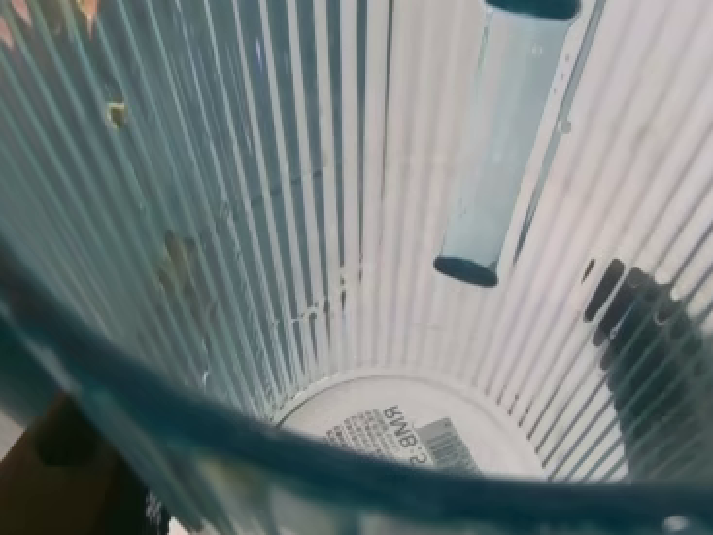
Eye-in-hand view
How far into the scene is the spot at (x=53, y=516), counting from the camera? roughly 7 cm
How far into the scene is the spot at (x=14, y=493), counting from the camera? roughly 7 cm
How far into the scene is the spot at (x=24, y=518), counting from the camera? roughly 7 cm
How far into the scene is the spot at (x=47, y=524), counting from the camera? roughly 7 cm
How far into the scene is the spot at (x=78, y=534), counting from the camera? roughly 7 cm
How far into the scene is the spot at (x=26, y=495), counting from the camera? roughly 7 cm
